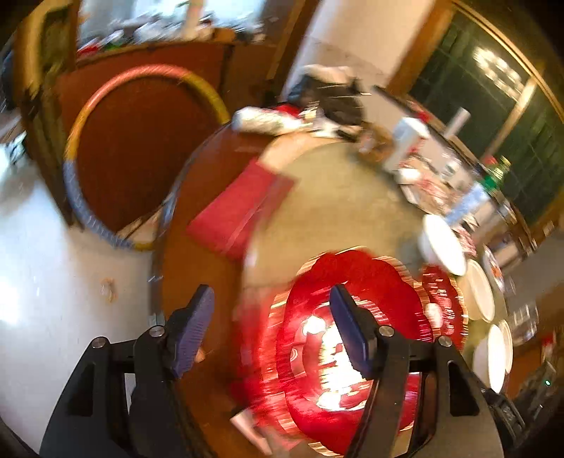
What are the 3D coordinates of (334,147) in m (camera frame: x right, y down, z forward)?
(0.152, -0.202, 0.482)

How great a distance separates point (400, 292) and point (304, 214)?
18.0 cm

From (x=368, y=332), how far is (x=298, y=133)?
498mm

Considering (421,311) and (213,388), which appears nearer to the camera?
(213,388)

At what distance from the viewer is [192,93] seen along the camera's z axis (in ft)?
2.803

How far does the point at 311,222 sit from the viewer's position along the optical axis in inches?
12.69

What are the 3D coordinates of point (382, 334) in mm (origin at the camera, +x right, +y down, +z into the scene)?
(43, 40, 69)

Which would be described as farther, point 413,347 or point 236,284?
point 236,284

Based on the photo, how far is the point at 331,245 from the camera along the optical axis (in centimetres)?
31.0

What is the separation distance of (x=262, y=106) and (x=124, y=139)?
3.549 ft

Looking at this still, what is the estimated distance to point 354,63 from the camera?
3.981 ft

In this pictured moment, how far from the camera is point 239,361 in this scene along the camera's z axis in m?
0.189

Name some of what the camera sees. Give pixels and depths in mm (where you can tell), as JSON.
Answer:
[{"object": "hoop", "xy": [141, 88]}, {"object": "desk", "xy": [338, 197], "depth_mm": 378}, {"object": "red plate", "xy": [386, 288], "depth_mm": 220}]

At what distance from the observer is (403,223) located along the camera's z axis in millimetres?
410

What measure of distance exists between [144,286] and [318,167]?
90.4 centimetres

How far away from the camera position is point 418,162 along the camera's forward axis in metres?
0.725

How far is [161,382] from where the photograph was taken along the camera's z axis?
0.151 feet

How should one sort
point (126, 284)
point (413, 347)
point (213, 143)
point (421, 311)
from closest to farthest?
point (413, 347)
point (421, 311)
point (213, 143)
point (126, 284)
